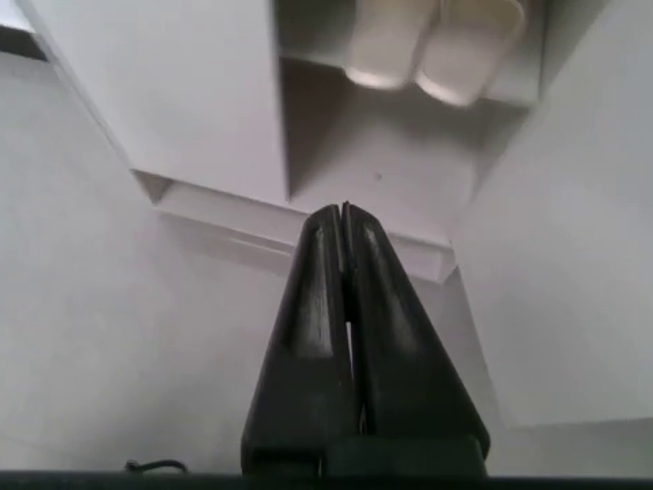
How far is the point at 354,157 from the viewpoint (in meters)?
0.658

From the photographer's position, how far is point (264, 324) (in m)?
0.672

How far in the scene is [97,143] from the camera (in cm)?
81.6

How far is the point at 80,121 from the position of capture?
83.5 centimetres

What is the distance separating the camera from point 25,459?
60.7cm

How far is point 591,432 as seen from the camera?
1.945 ft

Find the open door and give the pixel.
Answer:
[625, 245]

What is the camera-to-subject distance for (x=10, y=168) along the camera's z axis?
2.648 ft

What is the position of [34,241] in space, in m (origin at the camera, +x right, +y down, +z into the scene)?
(-0.498, -0.006, 0.735)

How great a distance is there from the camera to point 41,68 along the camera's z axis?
2.905 ft
